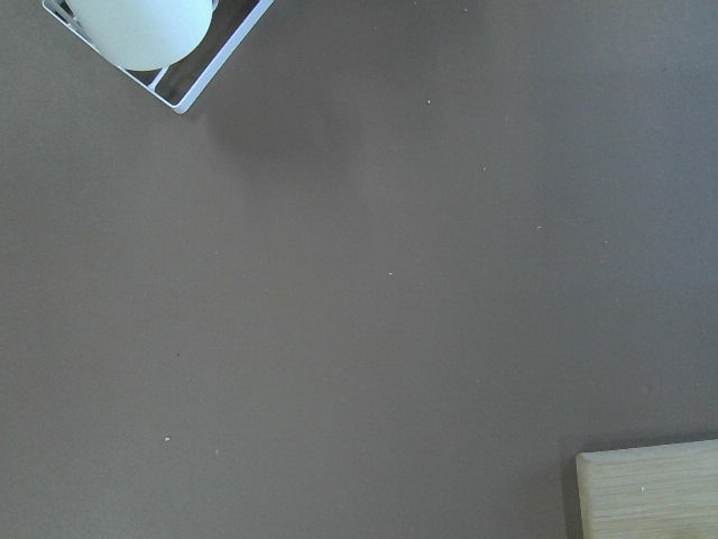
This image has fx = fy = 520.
Quick one: depth of the surface at <641, 271>, in centimetres? No need to be exact.

39

How distant is the surface at <123, 398> from the surface at <700, 357>, in centimetres? No need to be exact.

43

Would the surface at <569, 494> be more than 30 centimetres from the camera in this shot? True or false?

True

